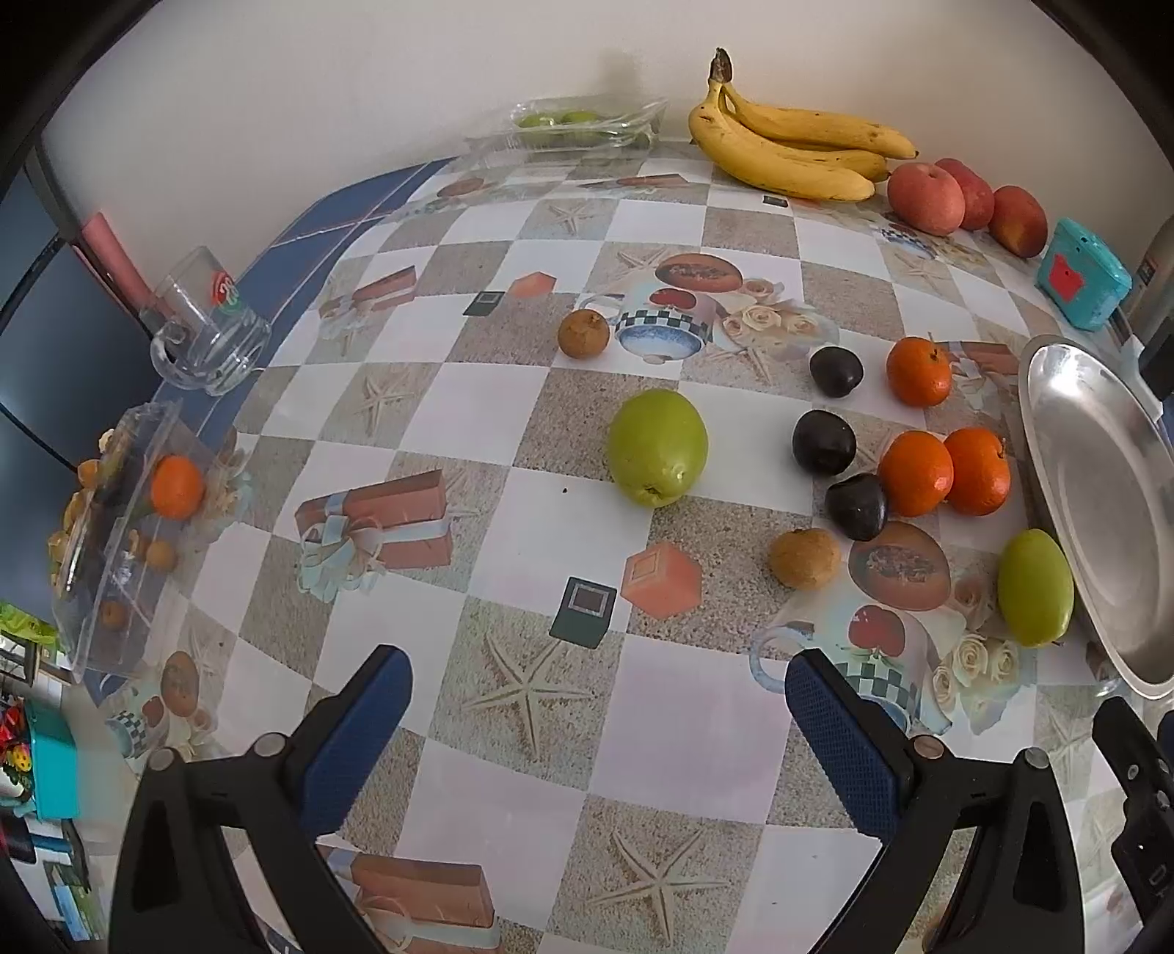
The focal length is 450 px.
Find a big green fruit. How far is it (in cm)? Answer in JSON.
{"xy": [658, 442], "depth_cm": 15.7}
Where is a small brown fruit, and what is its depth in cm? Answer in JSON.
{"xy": [805, 558], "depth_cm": 14.7}
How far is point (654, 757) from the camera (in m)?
0.143
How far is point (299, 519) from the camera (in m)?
0.207
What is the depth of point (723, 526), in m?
0.177
